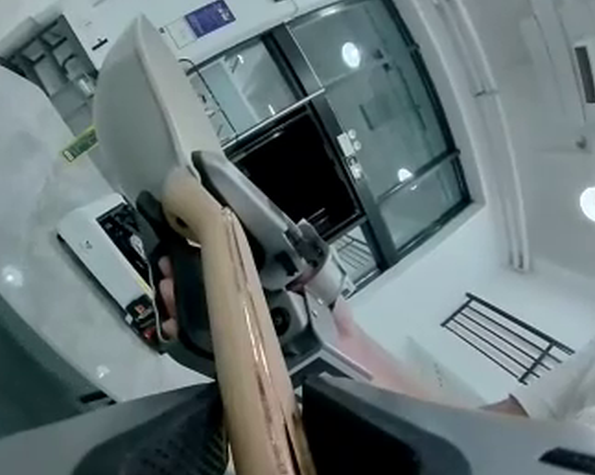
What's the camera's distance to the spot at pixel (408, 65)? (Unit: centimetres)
280.6 cm.
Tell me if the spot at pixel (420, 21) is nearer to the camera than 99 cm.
No.
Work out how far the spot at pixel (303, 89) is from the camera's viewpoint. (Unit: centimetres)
244.4 cm.
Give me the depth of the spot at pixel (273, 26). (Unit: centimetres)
219.4 cm.
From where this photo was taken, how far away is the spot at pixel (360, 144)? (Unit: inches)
109.5 in.
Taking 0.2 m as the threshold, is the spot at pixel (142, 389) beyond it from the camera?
Yes.
